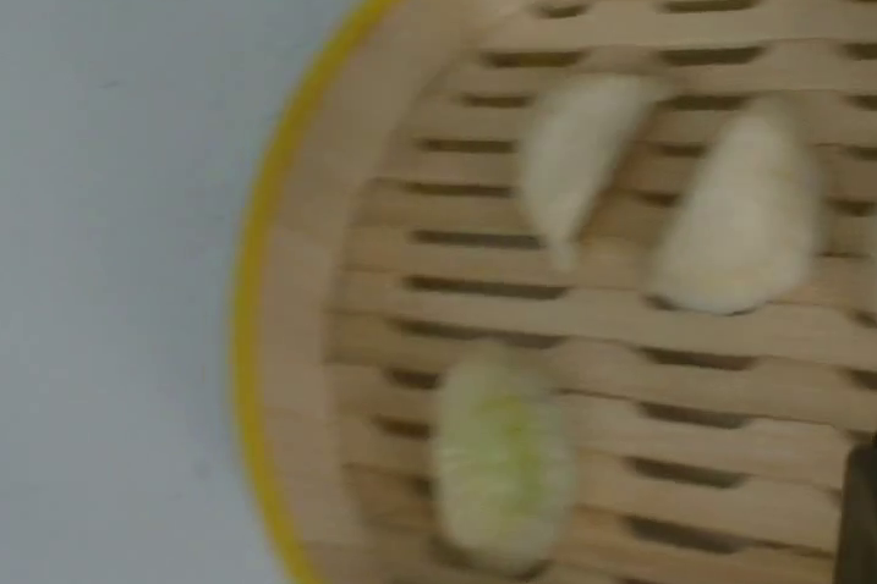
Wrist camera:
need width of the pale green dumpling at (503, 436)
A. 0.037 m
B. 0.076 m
A. 0.037 m
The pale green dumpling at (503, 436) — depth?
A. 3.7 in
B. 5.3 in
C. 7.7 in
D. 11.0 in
D. 11.0 in
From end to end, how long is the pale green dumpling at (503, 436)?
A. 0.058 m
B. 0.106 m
A. 0.058 m
